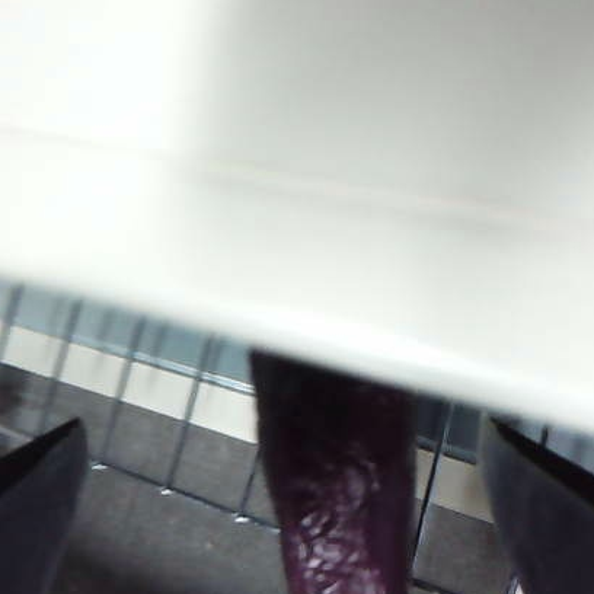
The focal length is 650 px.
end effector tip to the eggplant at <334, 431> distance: 0.010 metres.
